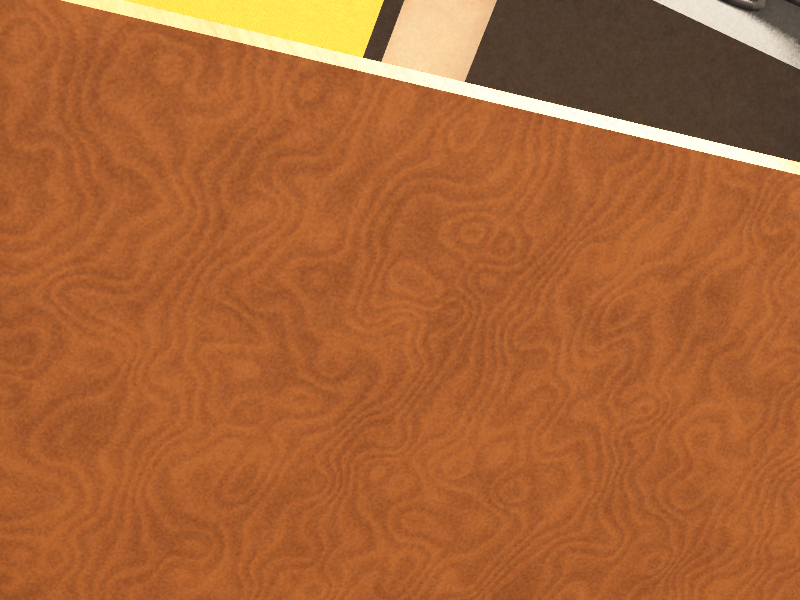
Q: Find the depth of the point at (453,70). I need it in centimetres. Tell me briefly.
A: Its depth is about 111.2 cm.
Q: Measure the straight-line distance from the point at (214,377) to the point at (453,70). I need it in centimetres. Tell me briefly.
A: About 29.1 cm apart.
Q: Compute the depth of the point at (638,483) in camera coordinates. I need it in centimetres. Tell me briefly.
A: Approximately 105.1 cm.
